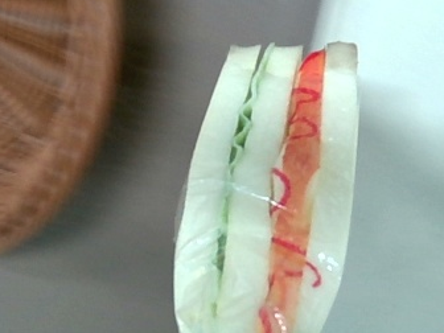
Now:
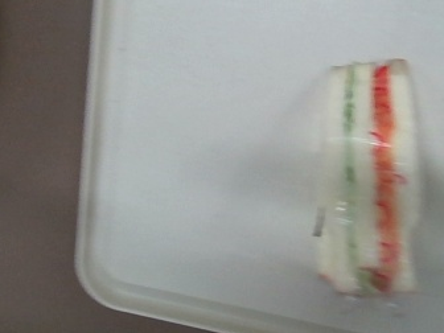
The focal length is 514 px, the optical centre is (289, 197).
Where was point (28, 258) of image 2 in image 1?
out of view
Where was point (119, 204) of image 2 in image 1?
hidden
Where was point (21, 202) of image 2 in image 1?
hidden
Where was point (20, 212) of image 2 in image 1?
hidden
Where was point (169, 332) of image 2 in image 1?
out of view
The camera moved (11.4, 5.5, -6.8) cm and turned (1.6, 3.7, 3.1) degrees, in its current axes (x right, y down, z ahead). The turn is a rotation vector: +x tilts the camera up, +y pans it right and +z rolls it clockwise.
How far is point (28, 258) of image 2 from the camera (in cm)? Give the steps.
Match in image 1: out of view, so can't triangulate
Depth ≈ 38.8 cm
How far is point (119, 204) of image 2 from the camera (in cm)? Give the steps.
Match in image 1: hidden, so can't triangulate
Depth ≈ 36.6 cm
